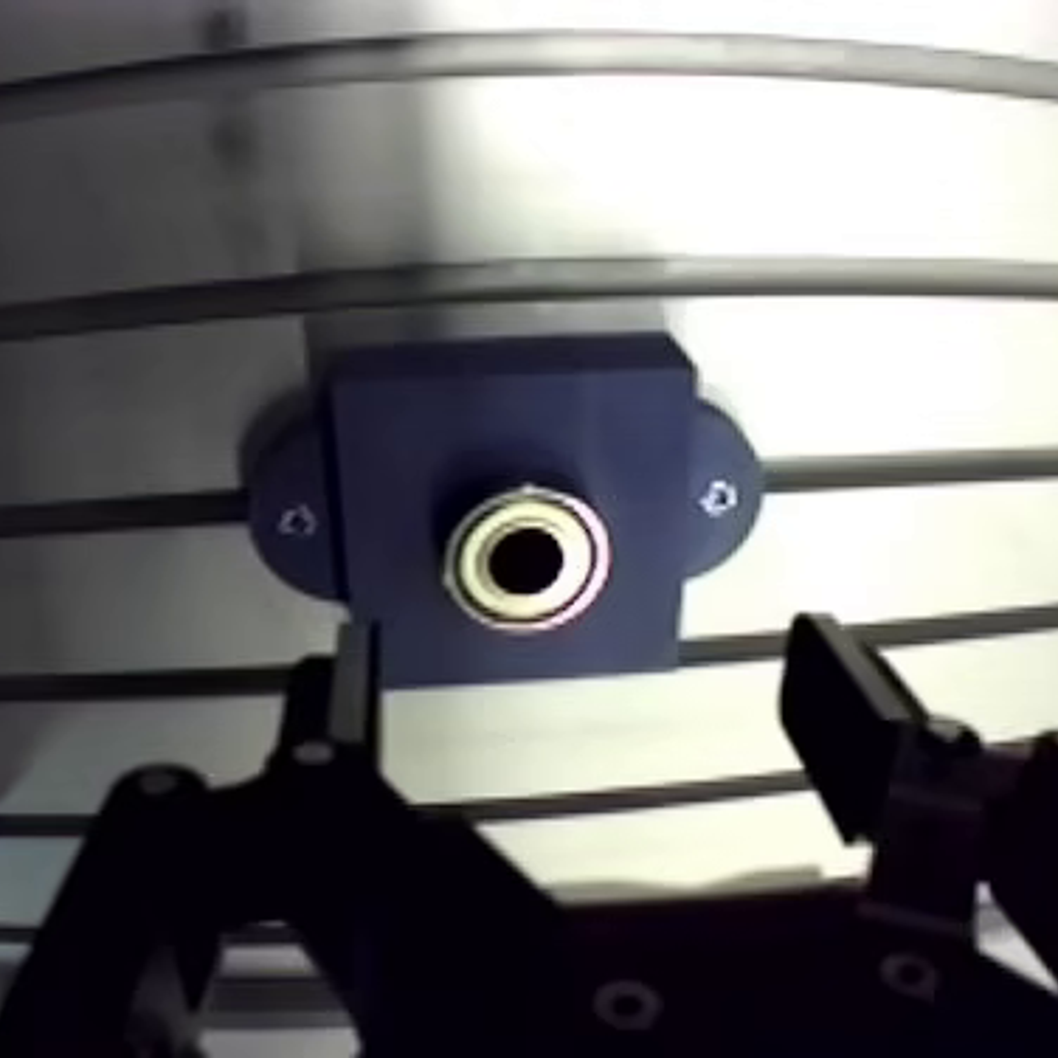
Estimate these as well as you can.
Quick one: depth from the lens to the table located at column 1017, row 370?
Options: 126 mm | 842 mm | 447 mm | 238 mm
238 mm
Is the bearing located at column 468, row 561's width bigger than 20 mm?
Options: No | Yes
Yes
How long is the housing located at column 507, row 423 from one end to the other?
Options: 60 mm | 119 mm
119 mm
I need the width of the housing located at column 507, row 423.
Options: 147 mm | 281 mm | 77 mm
77 mm
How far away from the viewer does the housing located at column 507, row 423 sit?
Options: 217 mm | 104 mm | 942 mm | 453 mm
217 mm
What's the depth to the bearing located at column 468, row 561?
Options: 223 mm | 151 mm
223 mm
